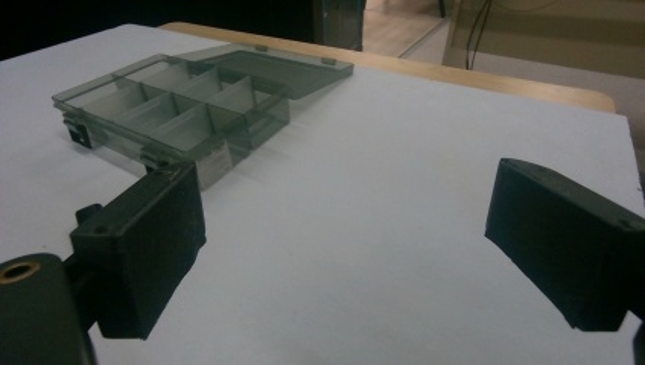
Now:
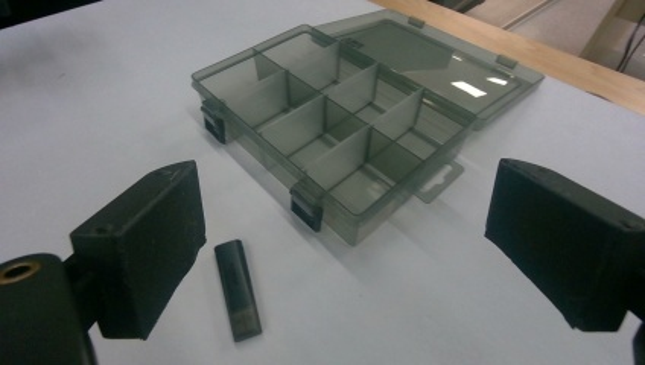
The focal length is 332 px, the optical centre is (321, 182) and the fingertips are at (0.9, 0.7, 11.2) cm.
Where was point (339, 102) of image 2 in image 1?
[183, 94]
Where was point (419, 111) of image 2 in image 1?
[254, 97]
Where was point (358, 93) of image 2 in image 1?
[205, 91]
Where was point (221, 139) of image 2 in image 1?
[87, 145]
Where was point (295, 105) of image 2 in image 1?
[146, 102]
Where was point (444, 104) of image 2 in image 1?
[271, 87]
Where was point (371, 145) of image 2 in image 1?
[213, 120]
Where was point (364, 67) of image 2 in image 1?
[206, 71]
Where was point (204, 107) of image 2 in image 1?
[66, 119]
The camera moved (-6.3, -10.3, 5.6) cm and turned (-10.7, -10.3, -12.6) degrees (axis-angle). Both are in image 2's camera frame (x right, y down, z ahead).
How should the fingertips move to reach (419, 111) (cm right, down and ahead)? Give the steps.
In image 1: (254, 97)
Lens distortion: small
Corrected for the turn = (254, 97) rotated by (10.7, 10.3, 12.6) degrees = (340, 22)
Parallax in y = 22 - 111 = -89 px
Pixels from centre = 22 - 182 = -160 px
Depth = (focal length * move down - pixels from centre * move ahead) / parallax = (332 * (-10.3) - (-160) * 5.6) / (-89) = (-3419.6 - (-896)) / (-89) = -2523.6 / (-89) = 28.4 cm
Right of the camera = (x - centre x) * depth / focal length = (419 - 321) * 28.4 / 332 = 8.4 cm
Down from the camera = (y - centre y) * depth / focal length = (111 - 182) * 28.4 / 332 = -6.1 cm
Offset = (right, down, depth) - fingertips = (8.4, -6.1, 28.4) - (0.9, 0.7, 11.2) = (7.5, -6.8, 17.2) cm
Between the fingers? no
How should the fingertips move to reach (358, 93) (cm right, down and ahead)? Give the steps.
In image 1: (205, 91)
Lens distortion: small
Corrected for the turn = (205, 91) rotated by (10.7, 10.3, 12.6) degrees = (292, 7)
Parallax in y = 7 - 93 = -86 px
Pixels from centre = 7 - 182 = -175 px
Depth = (focal length * move down - pixels from centre * move ahead) / parallax = (332 * (-10.3) - (-175) * 5.6) / (-86) = (-3419.6 - (-980)) / (-86) = -2439.6 / (-86) = 28.4 cm
Right of the camera = (x - centre x) * depth / focal length = (358 - 321) * 28.4 / 332 = 3.2 cm
Down from the camera = (y - centre y) * depth / focal length = (93 - 182) * 28.4 / 332 = -7.6 cm
Offset = (right, down, depth) - fingertips = (3.2, -7.6, 28.4) - (0.9, 0.7, 11.2) = (2.3, -8.3, 17.2) cm
Between the fingers? no
